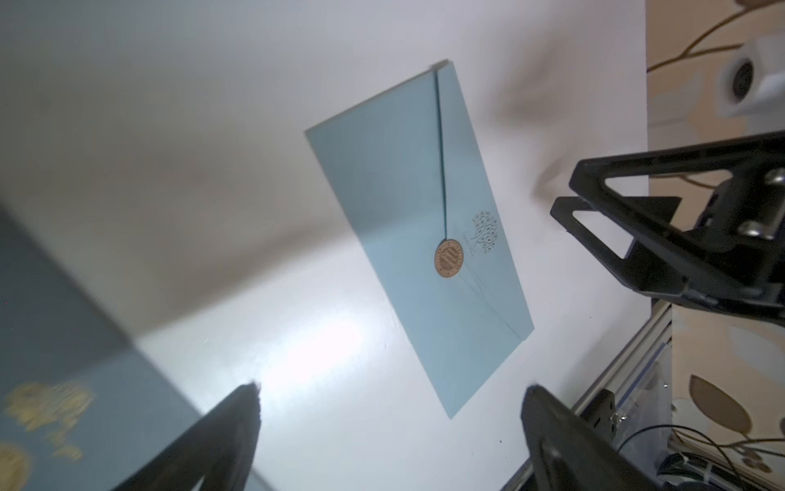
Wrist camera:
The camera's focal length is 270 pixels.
Input: Looking through the wrist camera, do I go up or down to face the blue-grey envelope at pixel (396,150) head-on?
(A) down
(B) up
Output: B
Input: What distance along the pointing axis separates the jaws from the blue-grey envelope?
(A) 53 millimetres
(B) 515 millimetres
(C) 241 millimetres
(D) 113 millimetres
Output: D
Input: The blue-grey envelope sideways from the fingers: how far?
Output: 3 millimetres to the right
